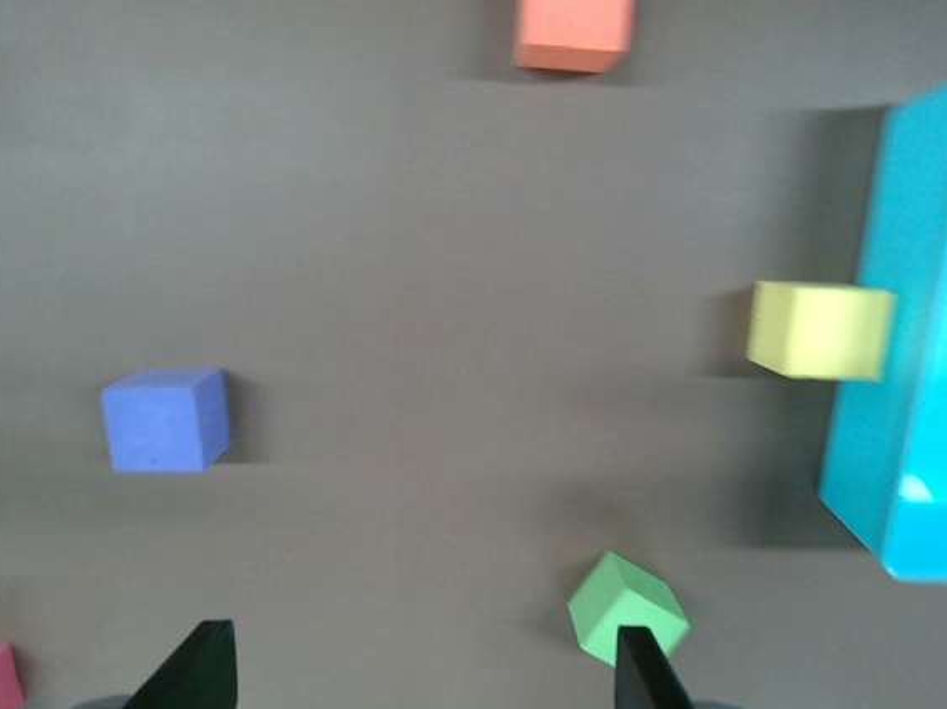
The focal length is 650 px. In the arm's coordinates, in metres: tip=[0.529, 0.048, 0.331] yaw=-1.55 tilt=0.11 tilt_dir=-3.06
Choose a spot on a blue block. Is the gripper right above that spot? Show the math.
Blue block: pixel (166, 417)
Spot straight below the gripper: (452, 381)
Error right in the picture ≈ -0.191 m
Error up in the picture ≈ -0.009 m
Picture right, in the arm's axes = (cos(yaw), sin(yaw)) = (cos(-1.55), sin(-1.55)) = (0.021, -1.000)
Picture up, in the arm's axes = (-sin(yaw), cos(yaw)) = (1.000, 0.021)
Move = error right × picture right + error up × picture up = -0.191 × (0.021, -1.000) + (-0.009) × (1.000, 0.021) = (-0.013, 0.191) m
New position = tip + move = (0.529, 0.048) + (-0.013, 0.191) = (0.516, 0.239) m
Length of the move = √((-0.013)² + 0.191²) = 0.191 m
Lined up (within 0.02 m)? 0.191 ≥ 0.02, so no
